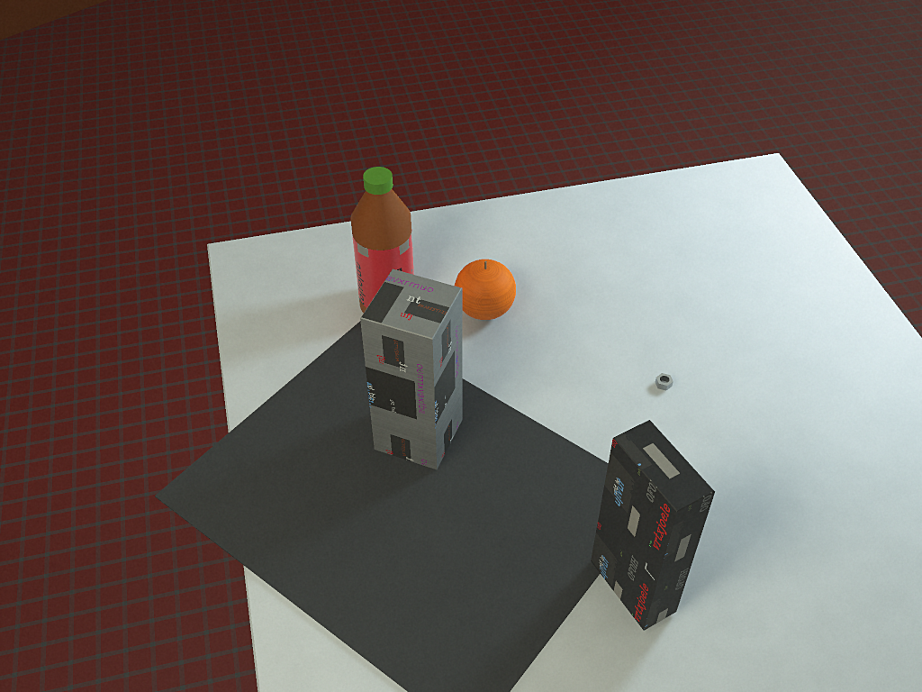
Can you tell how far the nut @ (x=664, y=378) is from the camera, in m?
1.08 m

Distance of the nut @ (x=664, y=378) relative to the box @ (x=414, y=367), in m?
0.32 m

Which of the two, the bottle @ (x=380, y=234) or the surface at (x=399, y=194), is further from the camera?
the surface at (x=399, y=194)

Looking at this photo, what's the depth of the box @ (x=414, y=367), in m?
0.89 m

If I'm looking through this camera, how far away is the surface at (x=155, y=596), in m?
1.73 m

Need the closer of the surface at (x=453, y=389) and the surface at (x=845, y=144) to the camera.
the surface at (x=453, y=389)

